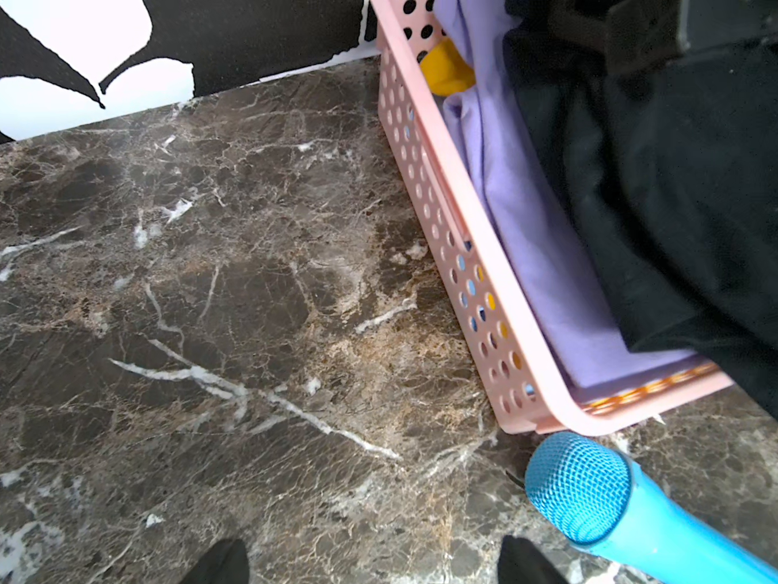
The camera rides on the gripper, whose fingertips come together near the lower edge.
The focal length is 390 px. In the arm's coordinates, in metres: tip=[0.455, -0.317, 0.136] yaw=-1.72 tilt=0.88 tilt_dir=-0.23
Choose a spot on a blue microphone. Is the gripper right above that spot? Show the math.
Blue microphone: pixel (665, 557)
Going straight down, the gripper lands at: (352, 533)
Gap right in the image ≈ 0.141 m
Gap up in the image ≈ -0.009 m
Image right, in the arm's axes = (cos(yaw), sin(yaw)) = (cos(-1.72), sin(-1.72)) = (-0.149, -0.989)
Image up, in the arm's axes = (-sin(yaw), cos(yaw)) = (0.989, -0.149)
Move = gap right × image right + gap up × image up = 0.141 × (-0.149, -0.989) + (-0.009) × (0.989, -0.149) = (-0.030, -0.138) m
New position = tip + move = (0.455, -0.317) + (-0.030, -0.138) = (0.425, -0.455) m
Length of the move = √((-0.030)² + (-0.138)²) = 0.141 m
Lined up (within 0.02 m)? 0.141 ≥ 0.02, so no
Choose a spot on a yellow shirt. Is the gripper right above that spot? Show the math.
Yellow shirt: pixel (449, 70)
Going straight down, the gripper lands at: (352, 533)
Gap right in the image ≈ 0.057 m
Gap up in the image ≈ 0.257 m
Image right, in the arm's axes = (cos(yaw), sin(yaw)) = (cos(-1.72), sin(-1.72)) = (-0.149, -0.989)
Image up, in the arm's axes = (-sin(yaw), cos(yaw)) = (0.989, -0.149)
Move = gap right × image right + gap up × image up = 0.057 × (-0.149, -0.989) + 0.257 × (0.989, -0.149) = (0.246, -0.095) m
New position = tip + move = (0.455, -0.317) + (0.246, -0.095) = (0.701, -0.412) m
Length of the move = √(0.246² + (-0.095)²) = 0.264 m
Lined up (within 0.02 m)? 0.264 ≥ 0.02, so no
